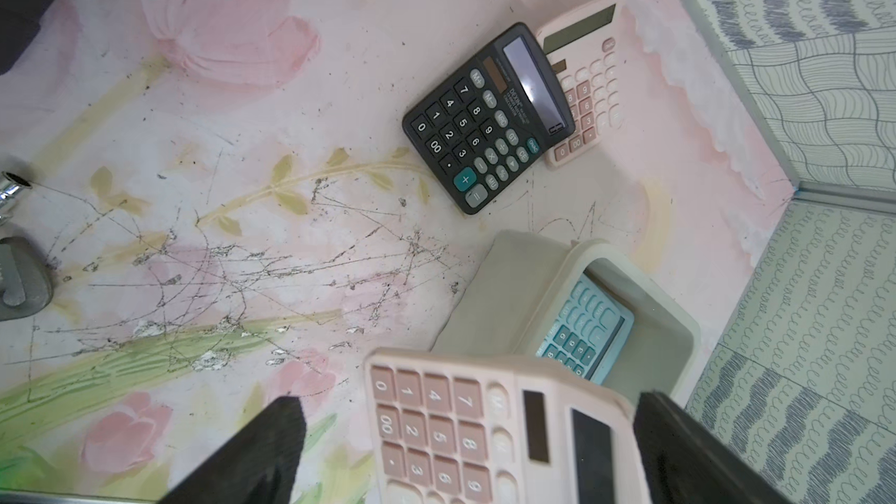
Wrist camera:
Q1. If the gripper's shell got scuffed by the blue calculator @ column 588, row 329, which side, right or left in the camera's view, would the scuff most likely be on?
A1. right

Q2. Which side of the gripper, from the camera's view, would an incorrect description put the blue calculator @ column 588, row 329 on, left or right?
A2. left

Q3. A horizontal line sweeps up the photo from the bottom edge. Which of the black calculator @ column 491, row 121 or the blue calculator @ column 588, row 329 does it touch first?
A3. the blue calculator

